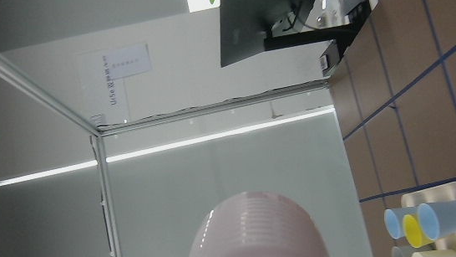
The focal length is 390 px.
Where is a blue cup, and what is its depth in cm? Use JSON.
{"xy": [392, 215], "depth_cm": 97.1}
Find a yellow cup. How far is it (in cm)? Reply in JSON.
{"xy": [415, 236], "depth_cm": 89.6}
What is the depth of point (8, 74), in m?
0.875
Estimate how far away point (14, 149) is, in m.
2.610
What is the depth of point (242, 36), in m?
1.286
